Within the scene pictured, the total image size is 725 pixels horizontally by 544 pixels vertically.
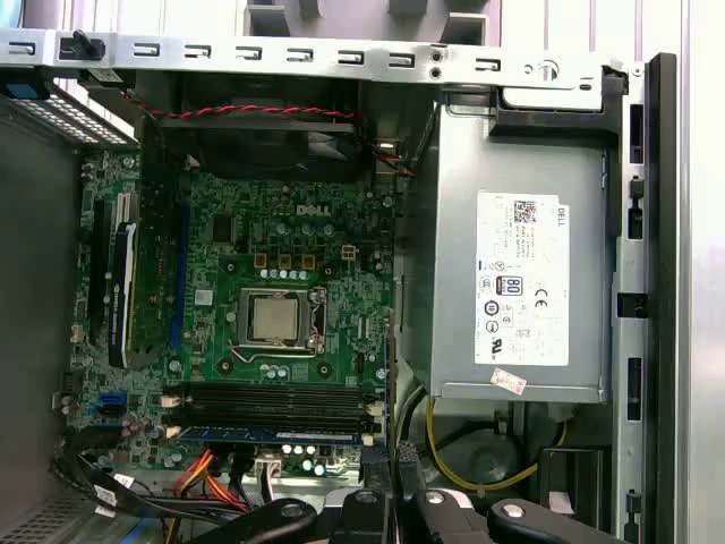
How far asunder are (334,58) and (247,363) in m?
0.23

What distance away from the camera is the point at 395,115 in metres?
0.25

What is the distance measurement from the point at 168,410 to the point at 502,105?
0.980ft

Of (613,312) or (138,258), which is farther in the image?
(138,258)

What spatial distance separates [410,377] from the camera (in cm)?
35.1

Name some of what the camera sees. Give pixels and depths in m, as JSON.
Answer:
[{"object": "processor socket", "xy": [278, 321], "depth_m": 0.338}, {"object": "silver power supply", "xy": [510, 285], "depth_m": 0.203}]

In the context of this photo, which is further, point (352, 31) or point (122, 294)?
point (352, 31)

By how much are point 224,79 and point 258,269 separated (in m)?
0.17

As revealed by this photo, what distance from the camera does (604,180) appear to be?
20.5cm

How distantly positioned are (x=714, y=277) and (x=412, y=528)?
0.17 m

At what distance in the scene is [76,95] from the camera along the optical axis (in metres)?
0.26

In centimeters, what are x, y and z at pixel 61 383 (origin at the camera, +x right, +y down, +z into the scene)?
(-22.0, 7.9, 32.8)

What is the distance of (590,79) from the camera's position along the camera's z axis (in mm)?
195

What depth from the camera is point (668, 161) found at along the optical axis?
19.0cm

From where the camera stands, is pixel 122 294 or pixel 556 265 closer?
pixel 556 265

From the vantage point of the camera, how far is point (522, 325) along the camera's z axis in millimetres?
202

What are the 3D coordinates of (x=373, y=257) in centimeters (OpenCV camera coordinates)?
(1.0, -1.4, 34.6)

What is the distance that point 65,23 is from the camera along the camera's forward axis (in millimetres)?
358
